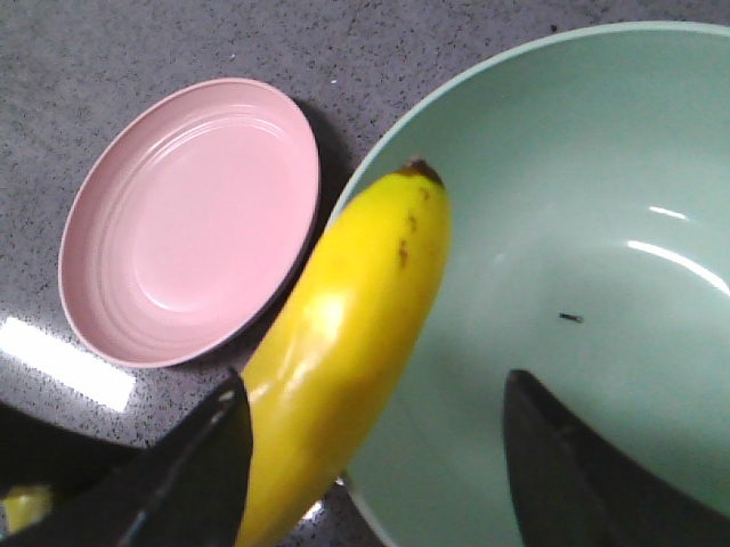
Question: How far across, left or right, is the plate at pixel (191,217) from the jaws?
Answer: left 120 mm

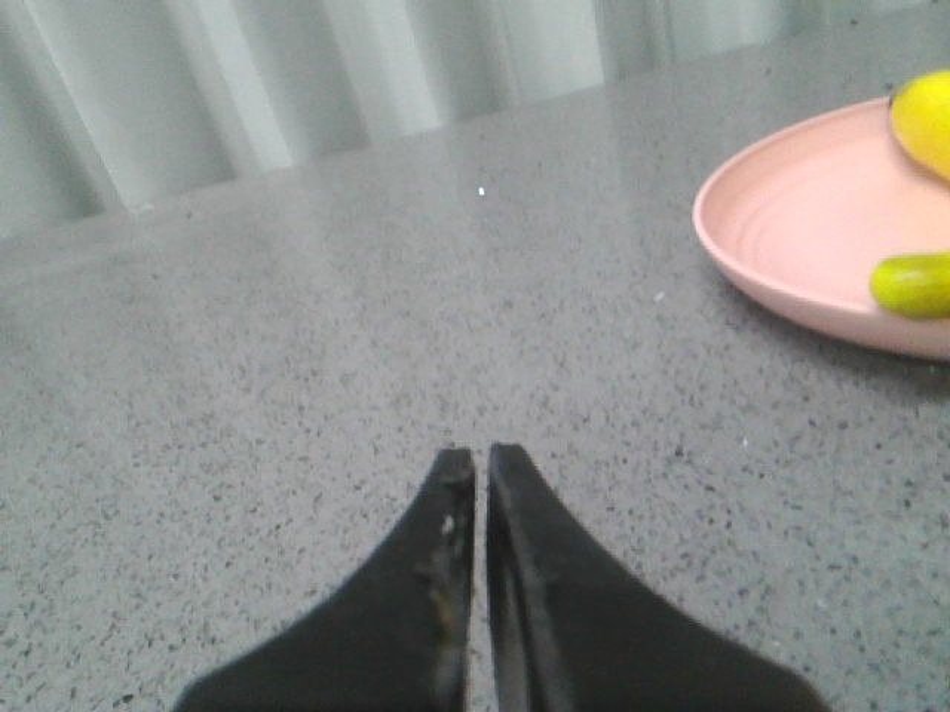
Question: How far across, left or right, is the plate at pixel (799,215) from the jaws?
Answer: right 142 mm

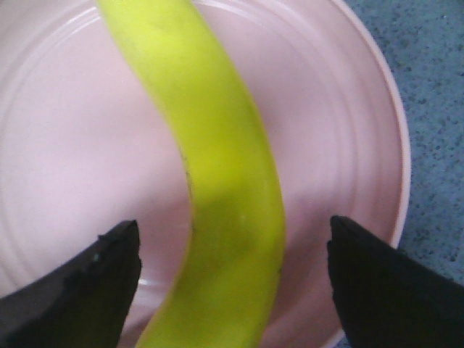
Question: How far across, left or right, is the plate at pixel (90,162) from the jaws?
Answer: left 63 mm

